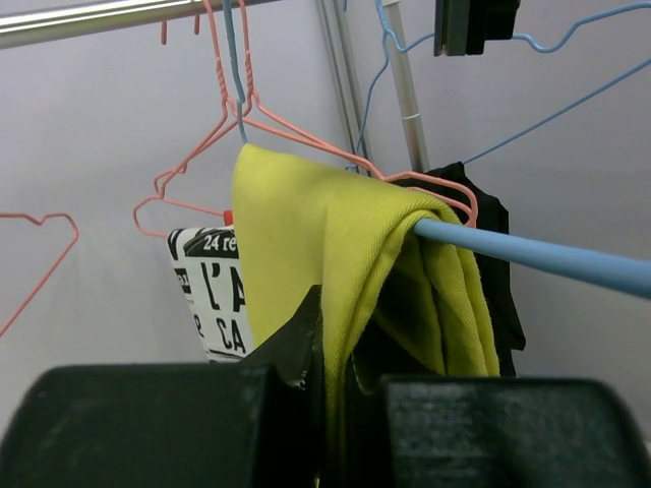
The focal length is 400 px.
**Okay, how far behind the spot at 632,187 does the spot at 105,261 sit (m)? Digits only.**
0.099

**What depth would a depth sensor at the camera report for the spot at 36,290 (m)? Digits only.**
0.494

**From where this photo was taken, how far away is the spot at 451,247 (m)? Digits only.**
0.097

